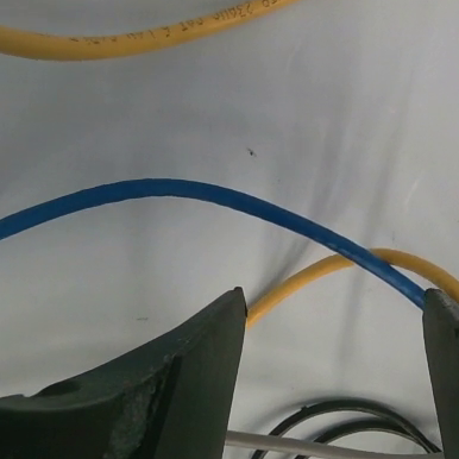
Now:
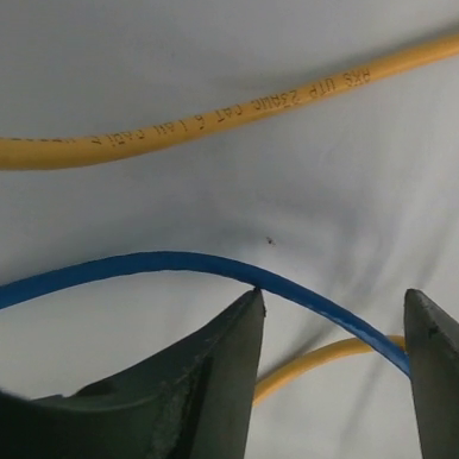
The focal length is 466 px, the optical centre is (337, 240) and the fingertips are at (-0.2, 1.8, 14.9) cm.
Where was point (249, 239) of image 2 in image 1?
[230, 150]
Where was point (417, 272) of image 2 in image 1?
[399, 181]
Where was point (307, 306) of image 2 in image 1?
[296, 231]
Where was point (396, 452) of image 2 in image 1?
[400, 369]
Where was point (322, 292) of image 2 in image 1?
[309, 212]
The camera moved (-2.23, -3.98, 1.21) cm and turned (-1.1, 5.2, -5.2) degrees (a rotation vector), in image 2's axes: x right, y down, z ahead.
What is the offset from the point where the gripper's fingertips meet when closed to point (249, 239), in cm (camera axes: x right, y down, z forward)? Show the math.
Match in image 1: (230, 150)
Lens distortion: small
Without the rotation = (230, 150) rotated by (1.1, -5.2, 5.2) degrees = (193, 127)
Shift in y = 127 - 239 = -112 px
Pixels from centre = 127 - 240 = -113 px
Depth = (focal length × move down - pixels from centre × move ahead) / shift = (466 × (-3.98) - (-113) × 1.21) / (-112) = (-1854.68 - (-136.73)) / (-112) = -1717.95 / (-112) = 15.3 cm
Right of the camera = (x - centre x) × depth / focal length = (249 - 337) × 15.3 / 466 = -2.9 cm
Down from the camera = (y - centre y) × depth / focal length = (239 - 240) × 15.3 / 466 = 0.0 cm
Offset = (right, down, depth) - fingertips = (-2.9, 0.0, 15.3) - (-0.2, 1.8, 14.9) = (-2.7, -1.8, 0.4) cm
Between the fingers? no
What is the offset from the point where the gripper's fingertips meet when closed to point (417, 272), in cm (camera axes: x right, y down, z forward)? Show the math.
Match in image 1: (399, 181)
Lens distortion: small
Without the rotation = (399, 181) rotated by (1.1, -5.2, 5.2) degrees = (362, 176)
Shift in y = 176 - 272 = -96 px
Pixels from centre = 176 - 240 = -64 px
Depth = (focal length × move down - pixels from centre × move ahead) / shift = (466 × (-3.98) - (-64) × 1.21) / (-96) = (-1854.68 - (-77.44)) / (-96) = -1777.24 / (-96) = 18.5 cm
Right of the camera = (x - centre x) × depth / focal length = (417 - 337) × 18.5 / 466 = 3.2 cm
Down from the camera = (y - centre y) × depth / focal length = (272 - 240) × 18.5 / 466 = 1.3 cm
Offset = (right, down, depth) - fingertips = (3.2, 1.3, 18.5) - (-0.2, 1.8, 14.9) = (3.4, -0.5, 3.6) cm
Between the fingers? no
